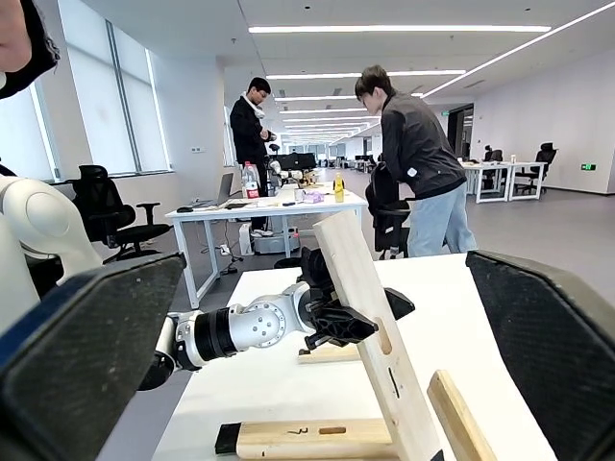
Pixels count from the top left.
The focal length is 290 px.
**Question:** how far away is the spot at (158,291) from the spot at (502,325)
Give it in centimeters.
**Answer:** 9.5

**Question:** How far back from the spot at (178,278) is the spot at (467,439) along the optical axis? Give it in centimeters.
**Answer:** 13.5

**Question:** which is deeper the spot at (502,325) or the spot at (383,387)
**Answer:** spot at (383,387)

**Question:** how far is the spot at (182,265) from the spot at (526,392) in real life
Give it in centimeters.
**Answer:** 10.2

